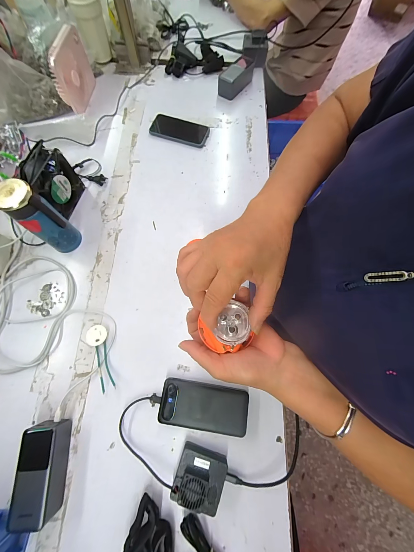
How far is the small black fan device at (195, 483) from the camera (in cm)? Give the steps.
Opposite edges: (209, 449), (190, 511)
Real span parallel to the image plane ~ 10.7 cm
Span in pixels = sqrt((209 - 190)**2 + (511 - 449)**2) = 65 px
Focal length ~ 220 px
Depth = focal length * real span / span in pixels = 220 * 10.7 / 65 = 36.2 cm
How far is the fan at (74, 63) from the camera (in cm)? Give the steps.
Opposite edges: (58, 33), (85, 110)
Real span parallel to the image plane ~ 22.2 cm
Span in pixels = sqrt((85 - 58)**2 + (110 - 33)**2) = 82 px
Depth = focal length * real span / span in pixels = 220 * 22.2 / 82 = 59.6 cm
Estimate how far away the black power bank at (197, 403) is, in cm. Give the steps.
Opposite edges: (160, 400), (247, 416)
Real span parallel to the image plane ~ 16.3 cm
Span in pixels = sqrt((247 - 160)**2 + (416 - 400)**2) = 88 px
Depth = focal length * real span / span in pixels = 220 * 16.3 / 88 = 40.8 cm
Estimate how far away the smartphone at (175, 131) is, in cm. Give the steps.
Opposite edges: (151, 123), (207, 138)
Real span parallel to the image plane ~ 16.1 cm
Span in pixels = sqrt((207 - 151)**2 + (138 - 123)**2) = 58 px
Depth = focal length * real span / span in pixels = 220 * 16.1 / 58 = 61.1 cm
